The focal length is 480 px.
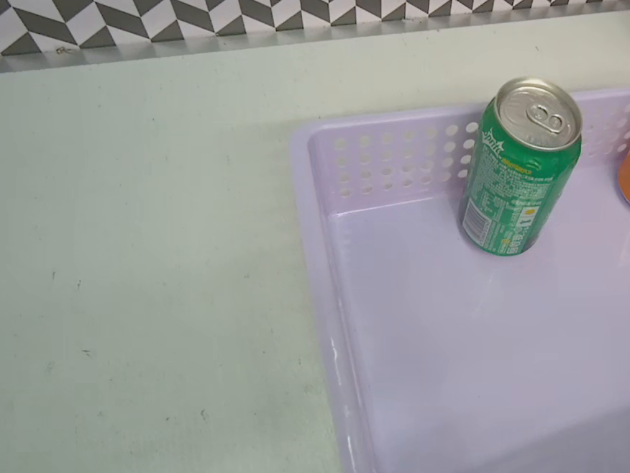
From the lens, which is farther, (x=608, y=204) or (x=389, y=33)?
(x=389, y=33)

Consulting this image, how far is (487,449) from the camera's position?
28.7 centimetres

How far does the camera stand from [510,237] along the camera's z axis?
12.56 inches

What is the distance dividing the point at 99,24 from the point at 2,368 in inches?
10.21

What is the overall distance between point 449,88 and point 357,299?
0.21m

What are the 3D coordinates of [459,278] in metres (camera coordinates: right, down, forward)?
(0.104, 0.030, 0.341)

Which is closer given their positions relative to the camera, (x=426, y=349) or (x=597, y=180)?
(x=426, y=349)

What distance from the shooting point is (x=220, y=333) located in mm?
342

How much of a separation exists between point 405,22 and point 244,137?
0.690 feet

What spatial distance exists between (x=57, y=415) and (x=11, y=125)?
20.5 cm

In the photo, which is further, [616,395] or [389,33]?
[389,33]

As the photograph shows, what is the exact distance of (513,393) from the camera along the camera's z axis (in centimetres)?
29.9

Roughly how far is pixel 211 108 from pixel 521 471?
1.111 ft

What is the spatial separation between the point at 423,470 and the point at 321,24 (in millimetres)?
384

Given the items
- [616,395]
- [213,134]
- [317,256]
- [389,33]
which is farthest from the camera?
[389,33]

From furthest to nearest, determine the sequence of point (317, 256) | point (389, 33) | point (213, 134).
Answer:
point (389, 33) → point (213, 134) → point (317, 256)

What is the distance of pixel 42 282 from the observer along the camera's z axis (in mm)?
372

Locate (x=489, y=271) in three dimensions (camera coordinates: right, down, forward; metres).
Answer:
(0.128, 0.025, 0.341)

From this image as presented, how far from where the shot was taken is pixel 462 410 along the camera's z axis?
0.30 m

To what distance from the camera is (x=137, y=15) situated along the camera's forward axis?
465 mm

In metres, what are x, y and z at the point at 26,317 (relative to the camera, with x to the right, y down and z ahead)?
(-0.159, 0.044, 0.363)

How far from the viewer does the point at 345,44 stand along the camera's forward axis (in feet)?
1.50

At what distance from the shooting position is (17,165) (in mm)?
416
